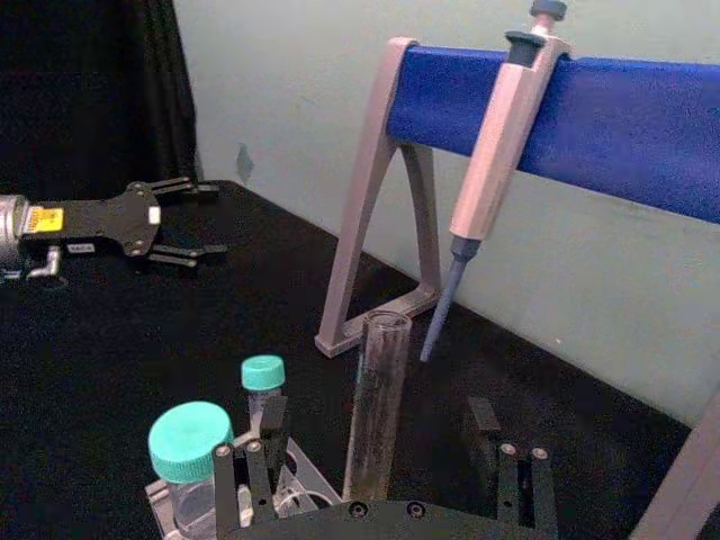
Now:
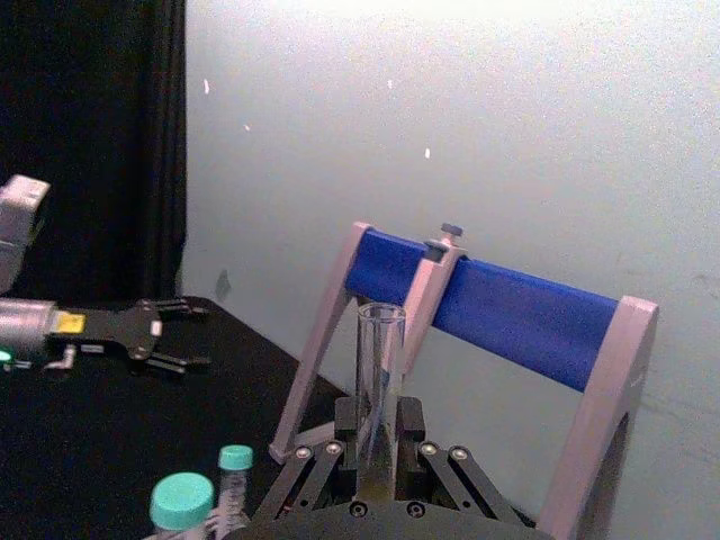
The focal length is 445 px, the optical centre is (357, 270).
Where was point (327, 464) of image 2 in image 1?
on the gripper
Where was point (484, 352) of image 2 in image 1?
[575, 204]
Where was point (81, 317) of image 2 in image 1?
[59, 211]
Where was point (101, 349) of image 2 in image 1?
[92, 247]
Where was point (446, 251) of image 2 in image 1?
[541, 45]
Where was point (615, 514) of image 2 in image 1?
out of view
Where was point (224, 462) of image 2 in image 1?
[247, 381]
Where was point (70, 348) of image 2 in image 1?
[53, 250]
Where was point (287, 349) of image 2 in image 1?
[322, 224]
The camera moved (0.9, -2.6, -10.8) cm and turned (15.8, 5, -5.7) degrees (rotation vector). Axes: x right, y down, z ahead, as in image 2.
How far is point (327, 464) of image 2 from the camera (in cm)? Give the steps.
Same point in image 1: it moves with the camera, so can't triangulate
Depth: about 12.9 cm
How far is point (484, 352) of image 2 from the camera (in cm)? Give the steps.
Same point in image 1: (575, 204)
Lens distortion: small
Corrected for the turn = (575, 204) rotated by (-15.8, -5, 5.7) degrees = (529, 347)
Disparity in x = 529 - 484 = 45 px
Pixels from centre = 529 - 357 = 172 px
Depth = (focal length * move right - pixels from centre * move ahead) / disparity = (445 * 0.9 - 172 * (-10.8)) / 45 = (400.5 - (-1857.6)) / 45 = 2258.1 / 45 = 50.2 cm
